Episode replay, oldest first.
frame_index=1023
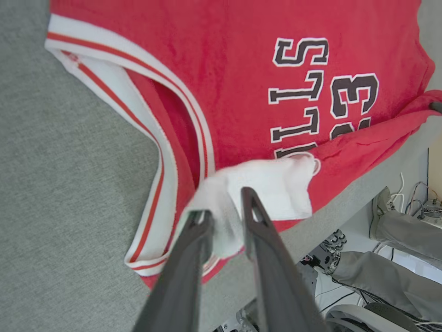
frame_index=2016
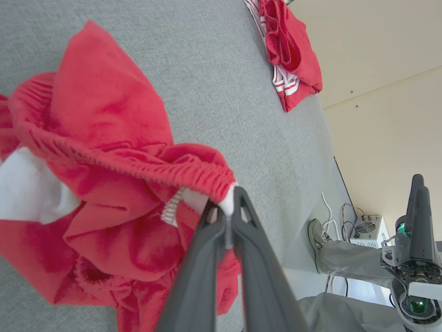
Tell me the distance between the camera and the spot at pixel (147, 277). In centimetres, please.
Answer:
10.8 cm
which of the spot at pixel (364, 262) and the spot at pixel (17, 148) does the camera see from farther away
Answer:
The spot at pixel (364, 262)
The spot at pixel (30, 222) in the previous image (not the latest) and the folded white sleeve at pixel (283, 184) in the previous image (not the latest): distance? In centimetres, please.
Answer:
15.3 cm
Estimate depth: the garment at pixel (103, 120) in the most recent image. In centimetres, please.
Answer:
10.3 cm
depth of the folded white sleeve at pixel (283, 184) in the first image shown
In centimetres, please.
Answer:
15.4 cm
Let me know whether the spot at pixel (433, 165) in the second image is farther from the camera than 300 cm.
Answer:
No
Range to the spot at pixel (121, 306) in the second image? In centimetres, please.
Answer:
13.6 cm
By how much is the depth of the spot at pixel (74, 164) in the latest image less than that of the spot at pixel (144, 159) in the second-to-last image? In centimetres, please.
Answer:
4.5 cm
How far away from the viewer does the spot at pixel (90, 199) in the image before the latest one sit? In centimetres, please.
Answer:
13.3 cm
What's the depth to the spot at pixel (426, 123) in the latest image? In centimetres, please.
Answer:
109.7 cm
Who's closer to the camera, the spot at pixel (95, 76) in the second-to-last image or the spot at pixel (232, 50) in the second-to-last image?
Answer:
The spot at pixel (95, 76) in the second-to-last image
